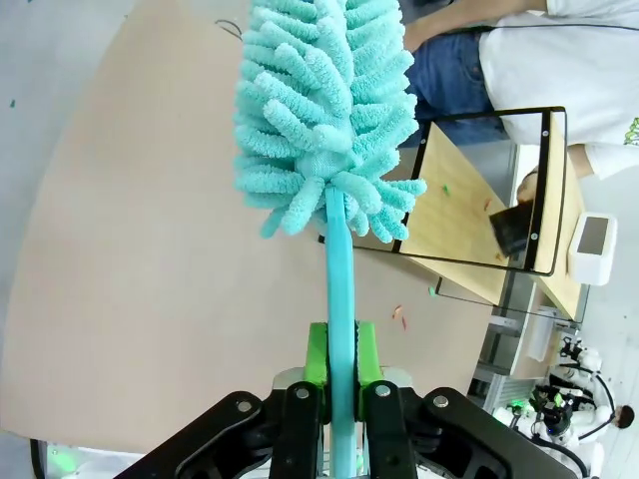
1. Can you tell how far the spot at pixel column 404, row 272 is from the camera in millimetres? A rough figure will do.
approx. 745 millimeters
2. What is the depth value of the spot at pixel column 209, row 392 in millimetres? A rough figure will do.
approx. 478 millimeters
3. How far is the fluffy teal microfibre duster seen at column 325, row 120 from where the picture was taken in millimetres? A rough figure will do.
approx. 129 millimeters
